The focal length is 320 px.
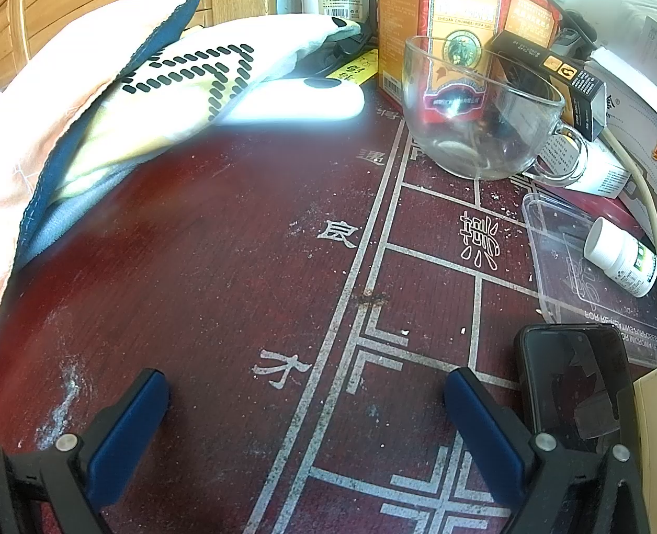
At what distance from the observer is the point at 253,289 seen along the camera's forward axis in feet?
0.410

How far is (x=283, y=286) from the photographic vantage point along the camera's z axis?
0.415 feet

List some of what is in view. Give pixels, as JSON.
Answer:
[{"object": "black phone", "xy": [575, 381]}, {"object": "pill bottle", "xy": [622, 256]}, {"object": "glass cup", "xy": [480, 109]}, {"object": "yellow patterned pillow", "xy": [182, 89]}]

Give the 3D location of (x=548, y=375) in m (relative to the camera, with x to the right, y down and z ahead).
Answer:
(0.084, 0.039, 0.094)

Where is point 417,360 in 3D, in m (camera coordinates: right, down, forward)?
(0.033, 0.034, 0.110)

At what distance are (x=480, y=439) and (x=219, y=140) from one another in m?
0.212

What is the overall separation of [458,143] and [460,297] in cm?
8.6

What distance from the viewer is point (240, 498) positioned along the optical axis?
76 millimetres

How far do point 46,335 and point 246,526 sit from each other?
0.120 meters

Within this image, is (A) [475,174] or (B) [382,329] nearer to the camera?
(B) [382,329]

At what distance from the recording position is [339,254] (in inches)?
5.43

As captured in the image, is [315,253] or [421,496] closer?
[421,496]

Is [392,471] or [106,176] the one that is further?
[106,176]

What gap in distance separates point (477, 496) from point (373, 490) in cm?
3.7

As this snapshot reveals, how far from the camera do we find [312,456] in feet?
0.285

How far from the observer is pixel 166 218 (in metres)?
0.147

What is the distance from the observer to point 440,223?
6.04 inches

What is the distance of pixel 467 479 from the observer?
0.082 m
